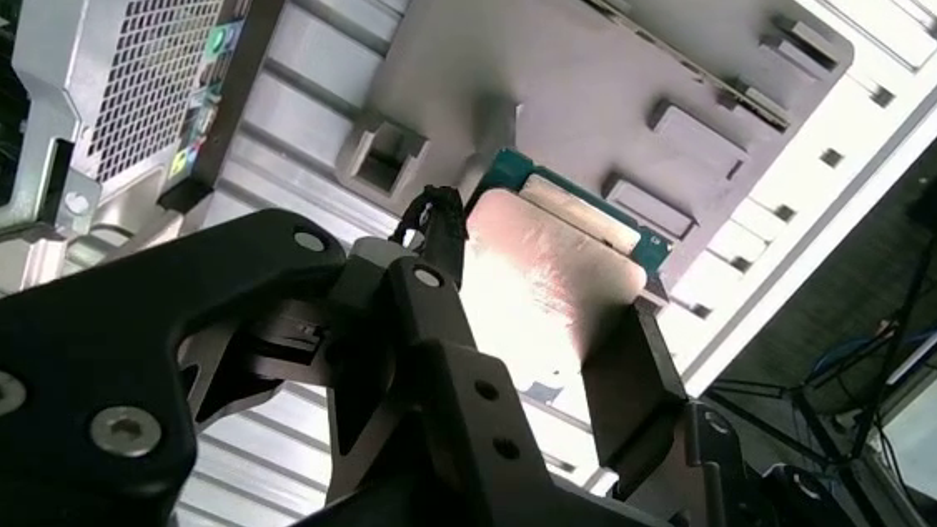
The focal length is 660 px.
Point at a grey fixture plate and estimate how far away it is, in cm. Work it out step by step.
Location: (486, 37)
Endpoints: (409, 10), (763, 173)
Size in the image = sqrt((763 - 409)^2 + (173 - 10)^2) = 390 px
Real size ≈ 21.7 cm
Distance = focal length * real size / size in the image = 660 * 21.7 / 390 = 36.7 cm
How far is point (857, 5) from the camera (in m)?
0.34
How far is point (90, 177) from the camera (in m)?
0.24
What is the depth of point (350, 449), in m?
0.11
